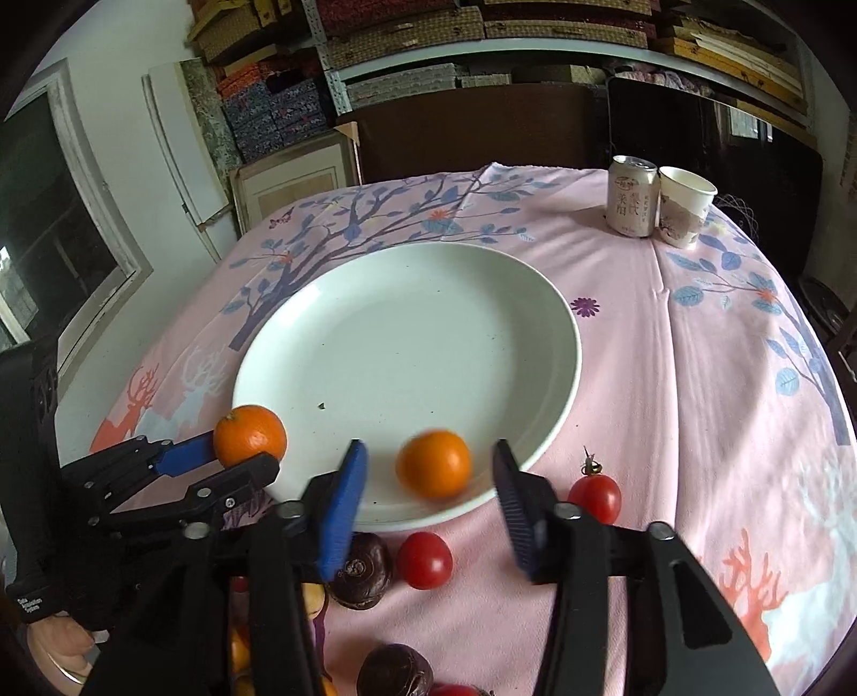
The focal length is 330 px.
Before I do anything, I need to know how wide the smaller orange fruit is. The real width of the smaller orange fruit is roughly 0.039 metres.
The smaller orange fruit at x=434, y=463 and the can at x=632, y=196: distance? The direct distance between the smaller orange fruit and the can works out to 0.349 metres.
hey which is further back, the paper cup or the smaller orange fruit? Of the paper cup and the smaller orange fruit, the one farther from the camera is the paper cup.
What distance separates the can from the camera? Looking through the camera, the can is about 0.282 metres away.
